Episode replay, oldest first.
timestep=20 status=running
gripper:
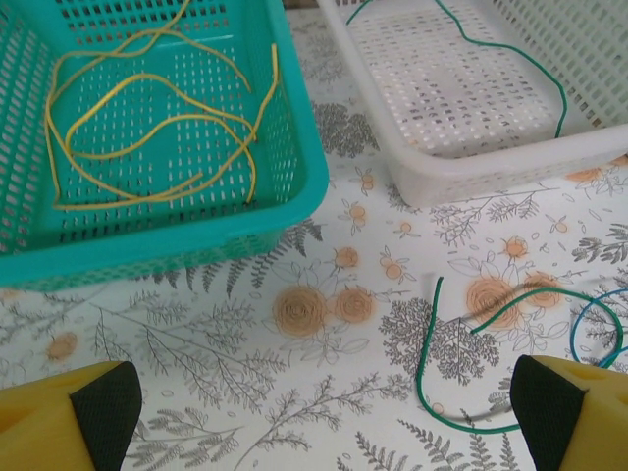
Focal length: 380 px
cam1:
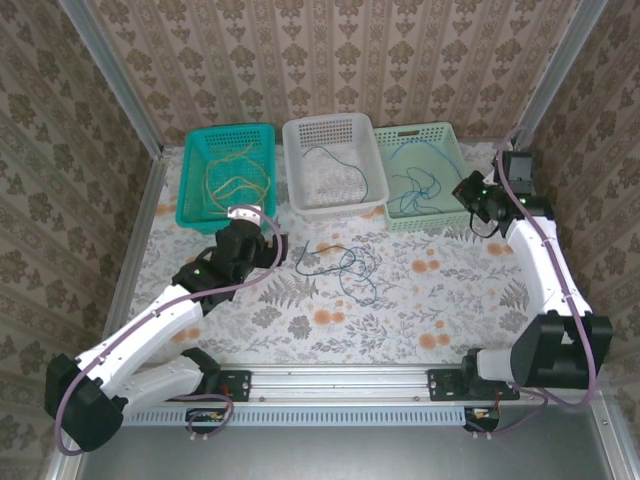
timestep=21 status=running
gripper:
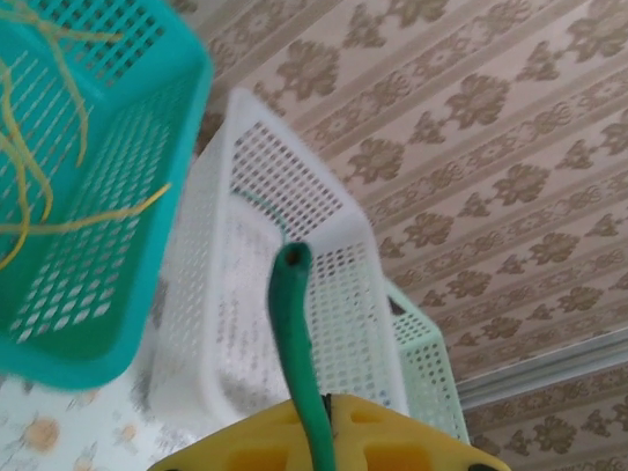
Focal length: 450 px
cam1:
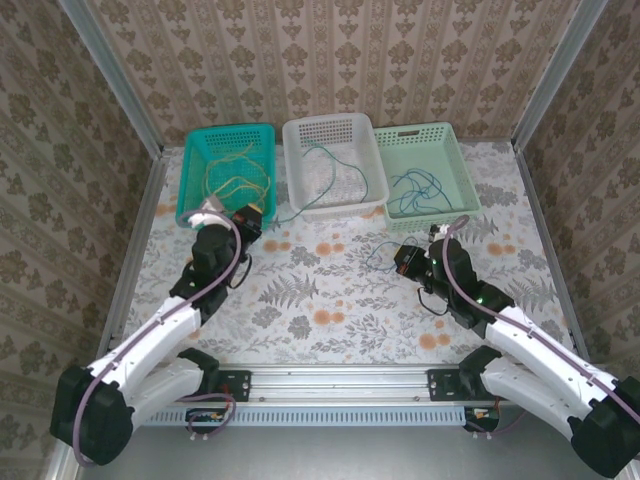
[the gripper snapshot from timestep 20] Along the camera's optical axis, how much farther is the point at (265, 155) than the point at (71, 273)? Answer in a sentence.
Along the optical axis, the point at (265, 155) is offset behind the point at (71, 273) by 6.0 inches.
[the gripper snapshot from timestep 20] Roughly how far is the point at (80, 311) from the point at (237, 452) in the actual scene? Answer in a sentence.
The vector from the point at (80, 311) to the point at (237, 452) has a length of 6.3 inches.
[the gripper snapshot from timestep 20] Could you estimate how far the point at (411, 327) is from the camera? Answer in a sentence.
Relative to the camera, the point at (411, 327) sits at a depth of 11.1 inches.
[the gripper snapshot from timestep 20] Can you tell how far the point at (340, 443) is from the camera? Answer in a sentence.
In camera coordinates, the point at (340, 443) has a depth of 9.7 inches.
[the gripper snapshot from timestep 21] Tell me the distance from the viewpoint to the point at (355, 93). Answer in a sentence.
The point at (355, 93) has a depth from the camera of 20.3 inches.
